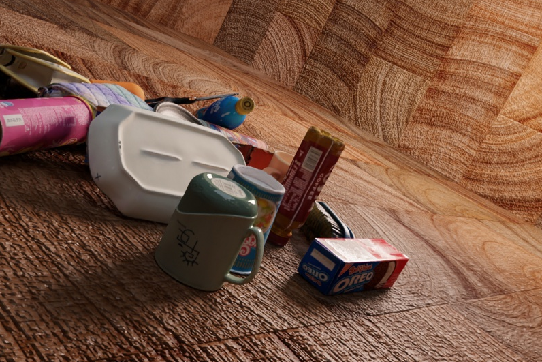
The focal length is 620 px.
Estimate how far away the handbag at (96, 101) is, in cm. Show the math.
Edge pixels: (41, 97), (145, 100)
True size ~ 16.5 cm
Size in pixels = sqrt((145 - 41)**2 + (100 - 97)**2) = 104 px
Depth = focal length * true size / size in pixels = 620 * 16.5 / 104 = 98.4 cm
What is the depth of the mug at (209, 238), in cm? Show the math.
Edge pixels: (236, 182), (188, 286)
True size ~ 12.4 cm
Size in pixels = sqrt((236 - 188)**2 + (286 - 182)**2) = 115 px
Depth = focal length * true size / size in pixels = 620 * 12.4 / 115 = 66.9 cm
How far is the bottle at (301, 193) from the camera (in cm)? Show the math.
Edge pixels: (329, 133), (271, 242)
True size ~ 17.7 cm
Size in pixels = sqrt((329 - 271)**2 + (242 - 133)**2) = 123 px
Depth = focal length * true size / size in pixels = 620 * 17.7 / 123 = 89.2 cm
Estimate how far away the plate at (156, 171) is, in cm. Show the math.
Edge pixels: (88, 164), (245, 164)
True size ~ 20.7 cm
Size in pixels = 245 - 88 = 157 px
Depth = focal length * true size / size in pixels = 620 * 20.7 / 157 = 81.7 cm
